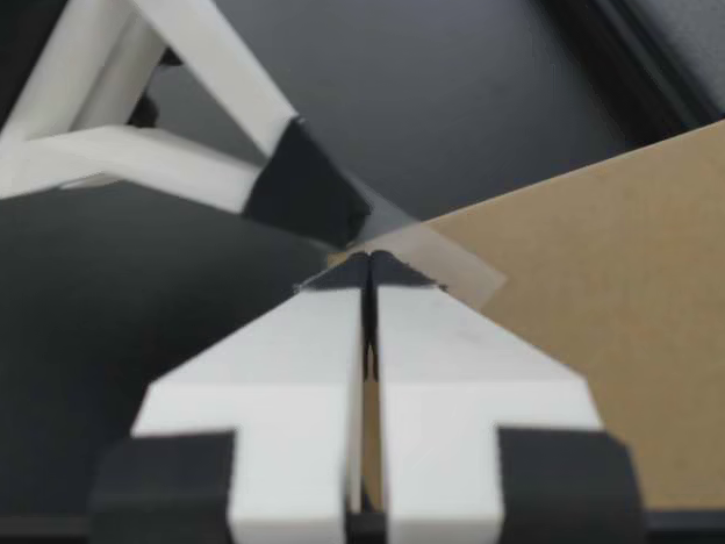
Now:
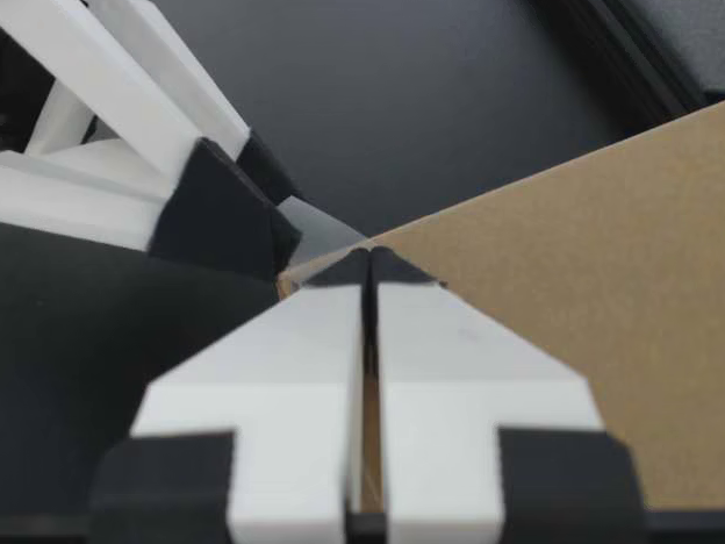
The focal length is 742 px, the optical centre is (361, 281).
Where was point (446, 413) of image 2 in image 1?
moved
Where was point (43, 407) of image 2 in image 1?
[84, 414]
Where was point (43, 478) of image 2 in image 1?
[82, 481]
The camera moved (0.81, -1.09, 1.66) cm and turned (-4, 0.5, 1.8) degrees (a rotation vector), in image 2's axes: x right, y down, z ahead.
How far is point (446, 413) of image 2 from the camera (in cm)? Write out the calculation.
In image 1: it moved, so can't triangulate
Estimated depth ≈ 6.4 cm
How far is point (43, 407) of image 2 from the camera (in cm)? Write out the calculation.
In image 1: (84, 414)
Lens distortion: small
Without the rotation = (84, 414) rotated by (4, -0.5, -1.8) degrees = (83, 370)
Shift in x = 83 − 43 = 40 px
Pixels from centre = 83 − 361 = -278 px
Depth = (focal length × move right − pixels from centre × move ahead) / shift = (742 × 0.81 − (-278) × 1.66) / 40 = (601.02 − (-461.48)) / 40 = 1062.5 / 40 = 26.6 cm
